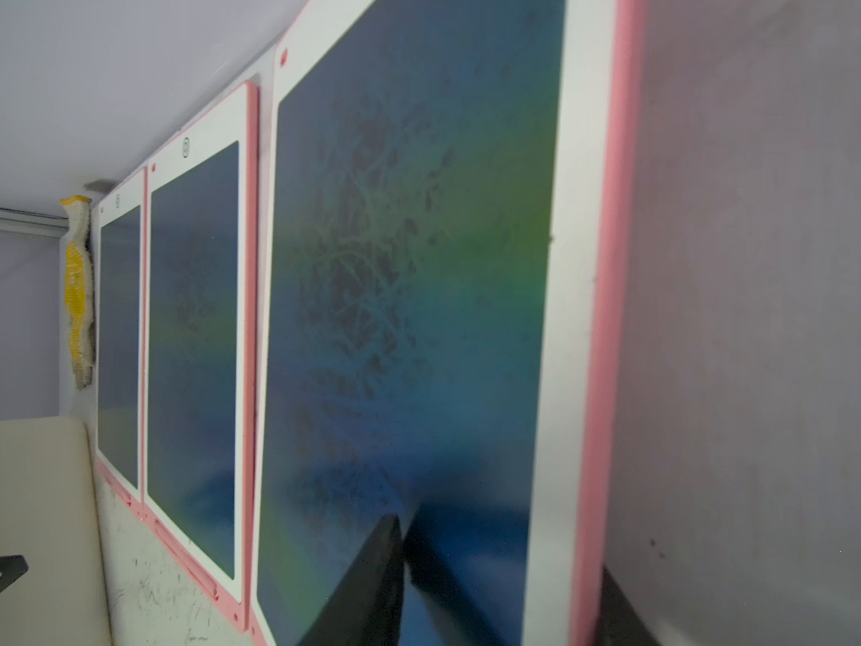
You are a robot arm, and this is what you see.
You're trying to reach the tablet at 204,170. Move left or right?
left
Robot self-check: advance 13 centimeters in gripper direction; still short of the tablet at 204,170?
yes
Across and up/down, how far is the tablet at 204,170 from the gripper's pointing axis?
left 16.5 centimeters, up 6.1 centimeters
